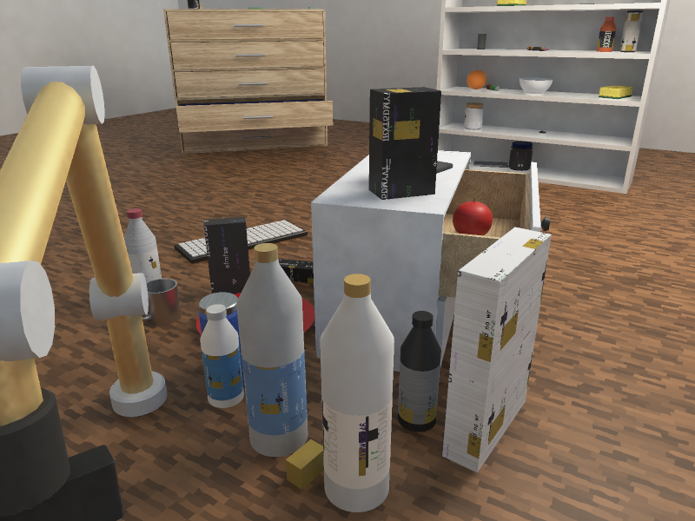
Query: Guess how far the point at [553, 291] is from the lens. Give it in m. Roughly is fine.
Result: 1.27 m
Query: Report the depth value at the block located at [305, 464]. Give it in m. Roughly is fine.
Result: 0.72 m
Query: Estimate depth: the bottle located at [221, 359]. Give it in m. Roughly is fine.
Result: 0.85 m
Query: Tell me how far it is between the block located at [305, 464] and the box located at [227, 253]. Give it in m. Roughly is fine.
Result: 0.59 m
Query: In this picture, how far from the camera is the box located at [227, 253]? Give it in m. Roughly is fine.
Result: 1.20 m
